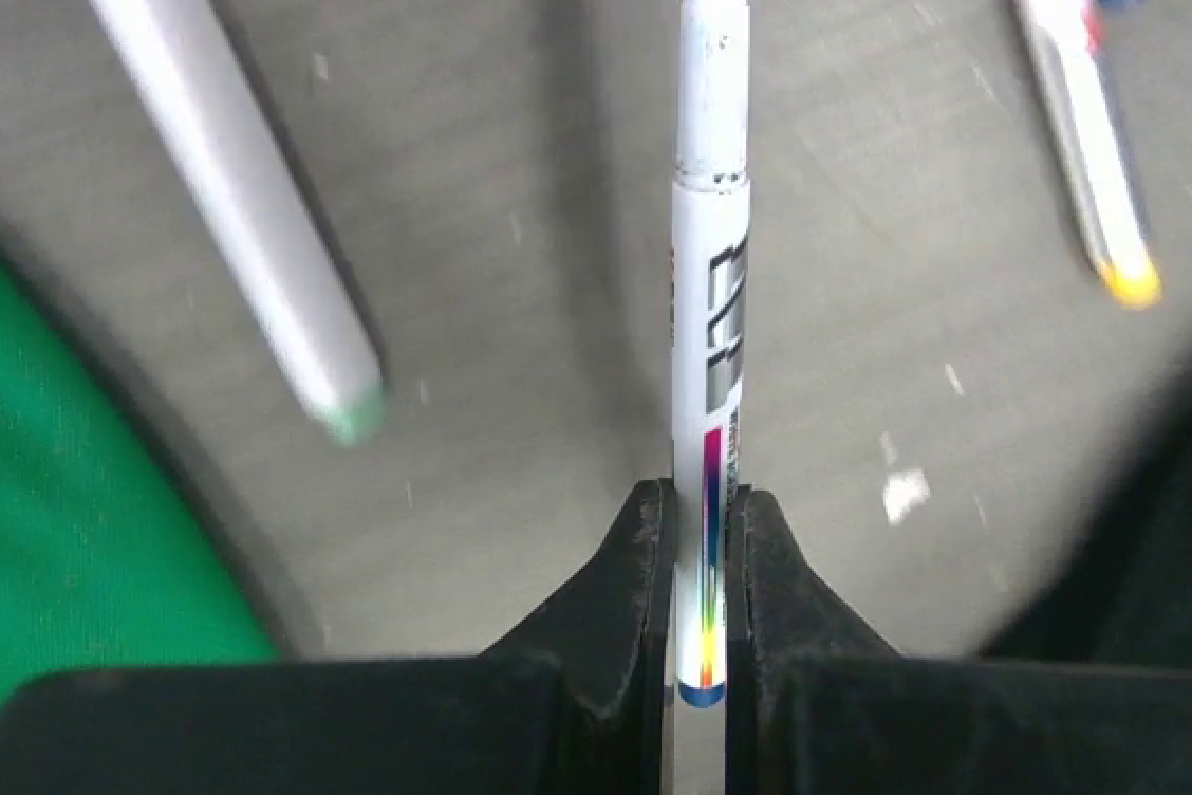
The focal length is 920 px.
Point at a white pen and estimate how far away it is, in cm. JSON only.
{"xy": [282, 248], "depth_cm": 13.1}
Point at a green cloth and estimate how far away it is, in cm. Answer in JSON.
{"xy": [13, 561], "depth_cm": 13.5}
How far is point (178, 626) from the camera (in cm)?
14.8
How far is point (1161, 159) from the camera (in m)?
0.163
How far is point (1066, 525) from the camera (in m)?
0.201
